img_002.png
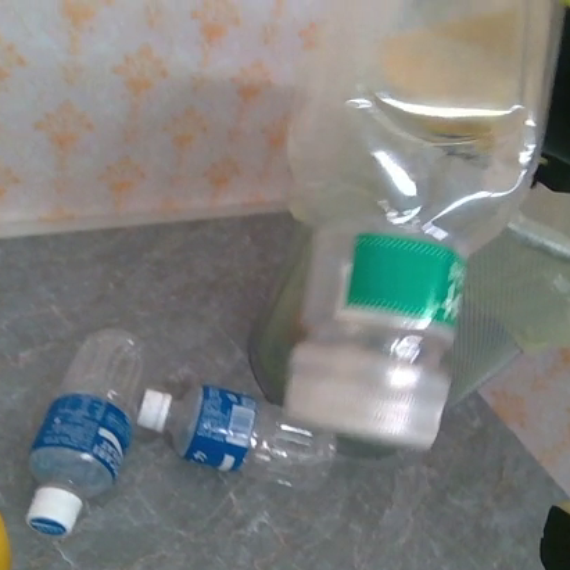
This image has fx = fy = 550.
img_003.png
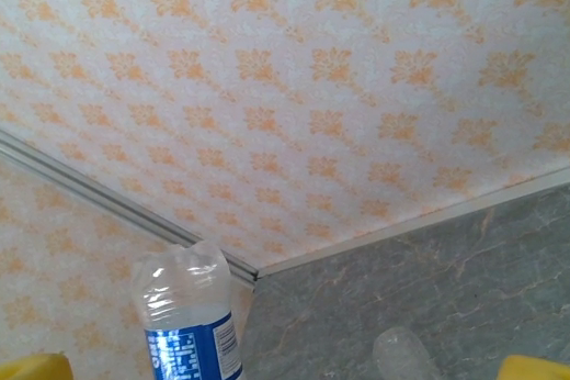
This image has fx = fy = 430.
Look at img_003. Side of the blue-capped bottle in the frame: left.
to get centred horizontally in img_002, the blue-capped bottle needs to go right.
